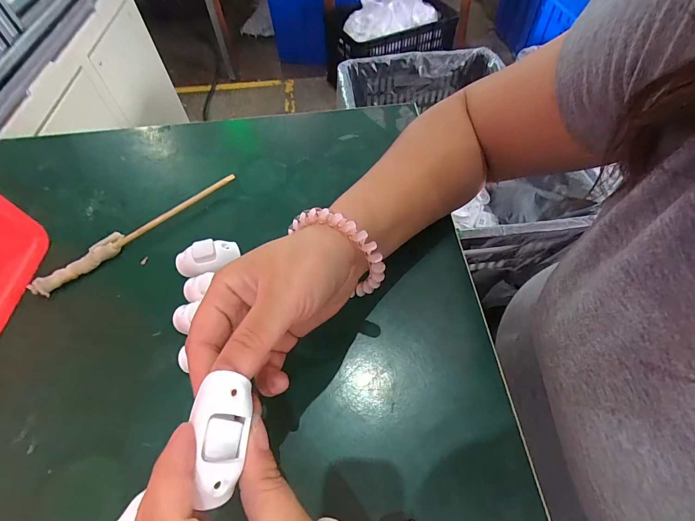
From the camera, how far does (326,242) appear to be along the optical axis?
0.680 ft

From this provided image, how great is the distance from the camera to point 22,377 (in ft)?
0.88

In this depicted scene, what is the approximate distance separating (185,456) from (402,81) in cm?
90.0

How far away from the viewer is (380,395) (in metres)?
0.26

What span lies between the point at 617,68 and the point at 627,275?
107mm

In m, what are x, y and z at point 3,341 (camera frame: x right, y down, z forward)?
(-0.279, 0.066, 0.286)

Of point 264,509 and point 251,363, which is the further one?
point 251,363

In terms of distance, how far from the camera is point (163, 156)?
1.300ft

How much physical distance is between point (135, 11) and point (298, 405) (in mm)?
1171

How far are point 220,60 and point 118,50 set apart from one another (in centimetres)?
128.3

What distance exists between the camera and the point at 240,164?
378 millimetres

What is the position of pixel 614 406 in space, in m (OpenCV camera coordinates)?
(0.144, 0.079, 0.190)

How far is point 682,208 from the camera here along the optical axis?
0.508ft

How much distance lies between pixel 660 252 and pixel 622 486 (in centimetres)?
12.0

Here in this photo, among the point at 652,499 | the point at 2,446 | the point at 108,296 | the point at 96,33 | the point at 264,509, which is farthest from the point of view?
the point at 96,33

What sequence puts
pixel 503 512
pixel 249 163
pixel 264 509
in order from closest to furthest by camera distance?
pixel 264 509, pixel 503 512, pixel 249 163

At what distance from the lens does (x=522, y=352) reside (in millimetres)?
304

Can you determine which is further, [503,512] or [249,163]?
[249,163]

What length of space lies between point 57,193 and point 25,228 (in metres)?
0.07

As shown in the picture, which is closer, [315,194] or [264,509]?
[264,509]

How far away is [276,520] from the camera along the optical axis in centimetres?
14.1

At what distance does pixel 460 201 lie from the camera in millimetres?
313

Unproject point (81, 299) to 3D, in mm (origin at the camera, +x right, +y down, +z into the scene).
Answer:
(-228, 34, 303)
